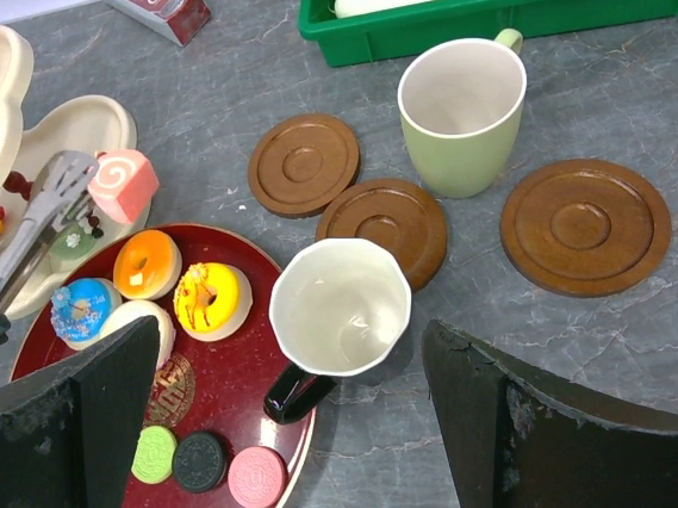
Say someone nudges the pale green mug straight toward the middle of the picture. Would it slide right or left? Answer in JSON.
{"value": "left"}
If you cropped inward from the left edge of this photo, which would be cut off first, the blue donut or the pale green mug? Answer in JSON.
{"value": "the blue donut"}
After a quarter turn clockwise of the image, which of the blue donut or the pale green mug lies closer to the right edge? Answer in JSON.
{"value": "the pale green mug"}
In OpenGL-style texture coordinates with v = 0 at the bottom of the image, which has the greater v, the pale green mug or the blue donut? Answer in JSON.
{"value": "the pale green mug"}
